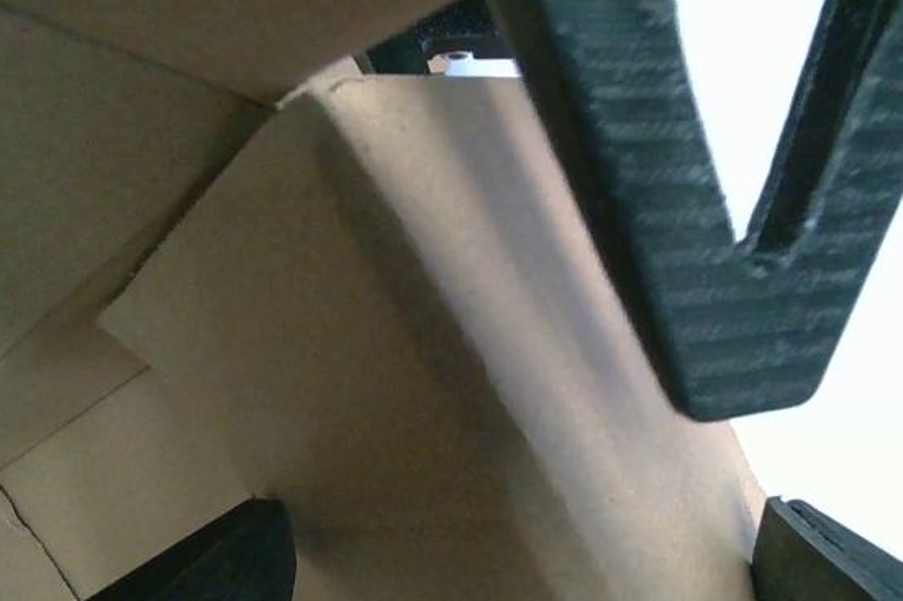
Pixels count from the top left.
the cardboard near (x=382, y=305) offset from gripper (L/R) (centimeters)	left 1.5
